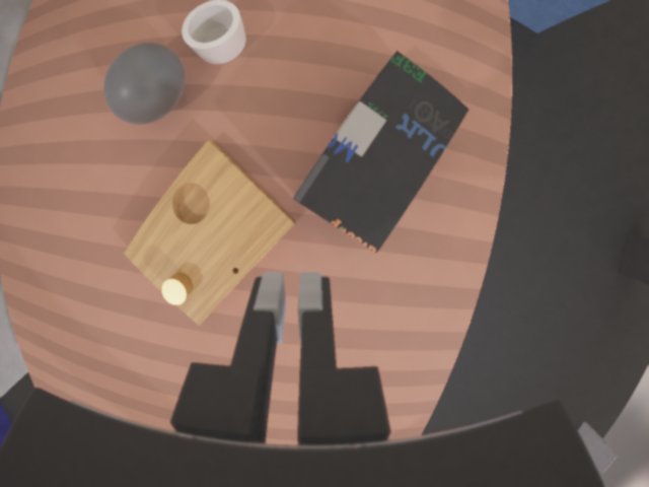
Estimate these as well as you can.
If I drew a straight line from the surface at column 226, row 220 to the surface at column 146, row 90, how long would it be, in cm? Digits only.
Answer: 10
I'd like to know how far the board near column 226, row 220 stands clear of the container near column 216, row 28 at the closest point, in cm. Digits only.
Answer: 6
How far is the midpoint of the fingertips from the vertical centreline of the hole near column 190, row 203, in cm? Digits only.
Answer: 8
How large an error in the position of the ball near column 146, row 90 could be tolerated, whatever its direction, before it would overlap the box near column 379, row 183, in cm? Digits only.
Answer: 10
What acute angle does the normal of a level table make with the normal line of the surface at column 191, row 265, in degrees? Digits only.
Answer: 0
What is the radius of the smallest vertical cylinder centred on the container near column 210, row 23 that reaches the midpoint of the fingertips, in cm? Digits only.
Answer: 16
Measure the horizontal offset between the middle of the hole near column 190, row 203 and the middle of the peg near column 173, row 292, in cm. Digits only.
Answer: 6
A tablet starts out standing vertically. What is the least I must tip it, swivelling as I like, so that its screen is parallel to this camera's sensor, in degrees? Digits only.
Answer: 76
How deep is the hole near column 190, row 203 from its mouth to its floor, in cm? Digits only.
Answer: 1
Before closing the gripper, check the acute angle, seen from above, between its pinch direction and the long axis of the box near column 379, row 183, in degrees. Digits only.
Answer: 56
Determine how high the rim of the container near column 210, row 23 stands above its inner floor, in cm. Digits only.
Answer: 3
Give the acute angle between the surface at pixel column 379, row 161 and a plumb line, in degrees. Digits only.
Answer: 90
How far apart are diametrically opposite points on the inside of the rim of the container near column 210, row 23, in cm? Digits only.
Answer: 3
